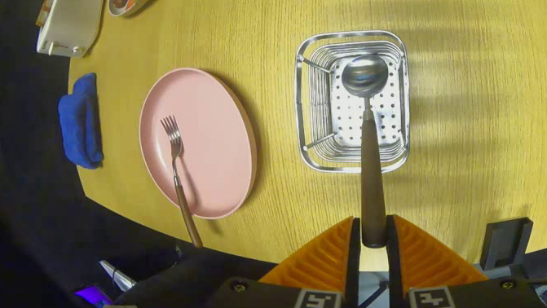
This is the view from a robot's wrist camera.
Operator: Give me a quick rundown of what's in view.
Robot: A wrist or gripper camera looks down at a yellowish wood-grain table, with the gripper's orange fingers at the bottom edge. There's a pink plate with a fork on it, and a silver wire basket with a long dark-handled spoon over it. A blue cloth-like item lies at the left edge of the table, near a white object at the top left.
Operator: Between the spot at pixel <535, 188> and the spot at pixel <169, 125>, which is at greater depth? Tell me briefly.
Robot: The spot at pixel <169, 125>, by depth.
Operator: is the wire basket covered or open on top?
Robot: Open on top
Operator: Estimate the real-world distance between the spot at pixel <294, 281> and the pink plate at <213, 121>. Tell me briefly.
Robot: Roughly 10.4 inches.
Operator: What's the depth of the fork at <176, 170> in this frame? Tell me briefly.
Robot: Close to 14.2 inches.
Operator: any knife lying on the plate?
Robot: No, there's no knife on the plate.
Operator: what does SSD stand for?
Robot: Solid-state drive
